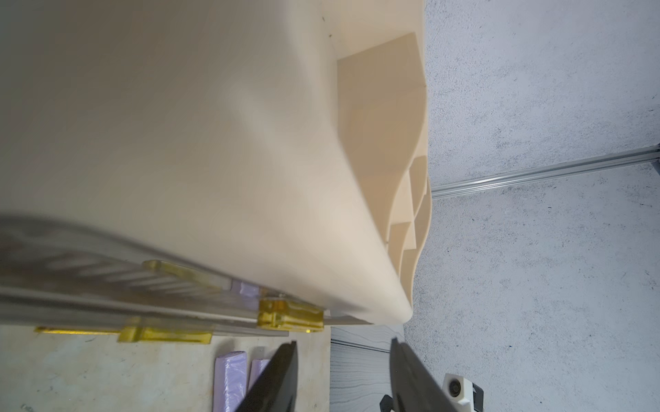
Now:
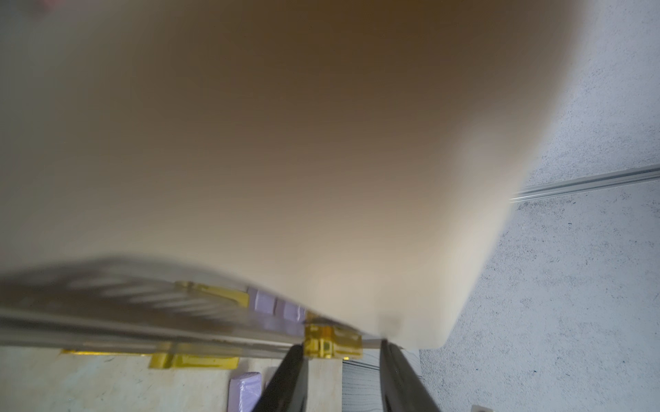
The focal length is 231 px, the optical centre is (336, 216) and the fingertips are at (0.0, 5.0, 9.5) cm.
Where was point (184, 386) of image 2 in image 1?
[168, 364]
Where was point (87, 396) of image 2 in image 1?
[69, 373]
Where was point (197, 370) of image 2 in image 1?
[180, 348]
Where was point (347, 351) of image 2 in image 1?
[301, 323]
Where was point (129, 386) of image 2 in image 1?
[111, 364]
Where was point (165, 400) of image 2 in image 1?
[149, 377]
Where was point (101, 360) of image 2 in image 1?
[81, 340]
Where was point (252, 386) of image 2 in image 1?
[237, 364]
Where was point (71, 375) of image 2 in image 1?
[51, 354]
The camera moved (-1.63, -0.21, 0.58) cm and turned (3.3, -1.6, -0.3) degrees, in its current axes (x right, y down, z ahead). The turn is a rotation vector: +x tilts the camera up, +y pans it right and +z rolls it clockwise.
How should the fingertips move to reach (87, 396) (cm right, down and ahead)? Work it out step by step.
Same point in image 1: (69, 373)
Lens distortion: small, but non-square pixels can throw off triangulation
Depth ≈ 16.8 cm
Right of the camera ≈ -18.3 cm
Down from the camera ≈ 12.2 cm
From the fingertips = (right, down, depth) - fingertips = (-18.3, 12.2, 16.8) - (0.0, 5.0, 9.5) = (-18.3, 7.2, 7.3) cm
If I closed now, would that point be between the fingertips? no
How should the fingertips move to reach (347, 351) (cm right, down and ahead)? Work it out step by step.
Same point in image 1: (301, 323)
Lens distortion: small
With the camera's turn undone = (301, 323) rotated by (-3.3, 1.6, 0.3) degrees = (306, 339)
Shift in x = 306 - 347 = -41 px
Pixels from centre = 306 - 336 = -30 px
Depth = (focal length * move right - pixels from centre * move ahead) / shift = (231 * (-1.63) - (-30) * 0.58) / (-41) = (-376.53 - (-17.4)) / (-41) = -359.13 / (-41) = 8.8 cm
Right of the camera ≈ 0.4 cm
Down from the camera ≈ 4.8 cm
From the fingertips = (right, down, depth) - fingertips = (0.4, 4.8, 8.8) - (0.0, 5.0, 9.5) = (0.4, -0.2, -0.7) cm
If I closed now, would that point be between the fingertips? yes
